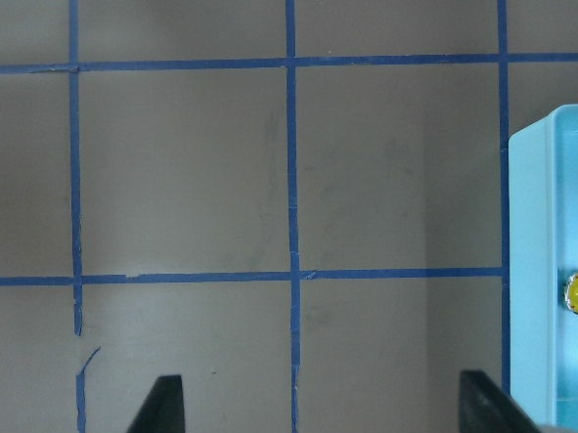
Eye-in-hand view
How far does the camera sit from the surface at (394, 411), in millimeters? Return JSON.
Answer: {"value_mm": 518}
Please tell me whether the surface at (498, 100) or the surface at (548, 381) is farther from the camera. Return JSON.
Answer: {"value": "surface at (498, 100)"}
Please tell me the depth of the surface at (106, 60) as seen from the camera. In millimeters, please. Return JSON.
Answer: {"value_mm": 506}
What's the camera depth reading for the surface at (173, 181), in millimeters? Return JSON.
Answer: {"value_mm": 510}
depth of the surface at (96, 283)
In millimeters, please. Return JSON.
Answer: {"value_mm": 513}
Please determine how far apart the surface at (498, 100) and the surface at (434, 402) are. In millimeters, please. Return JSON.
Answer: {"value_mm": 351}
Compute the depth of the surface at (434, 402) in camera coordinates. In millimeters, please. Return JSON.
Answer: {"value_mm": 517}
